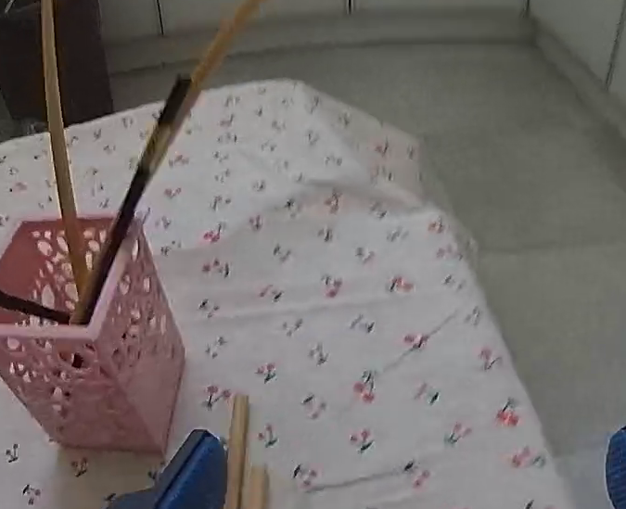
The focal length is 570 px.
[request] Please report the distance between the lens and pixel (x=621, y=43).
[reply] about 81.3 centimetres
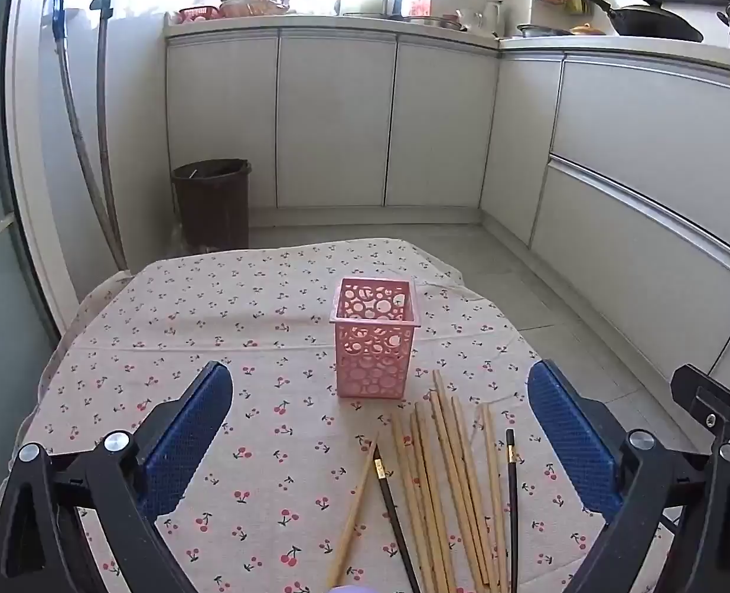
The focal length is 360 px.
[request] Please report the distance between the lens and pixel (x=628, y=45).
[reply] about 51.6 centimetres
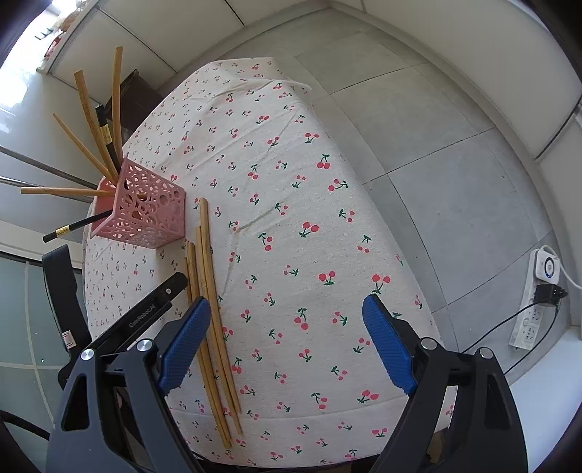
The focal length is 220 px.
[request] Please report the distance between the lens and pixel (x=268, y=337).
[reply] about 19.1 centimetres
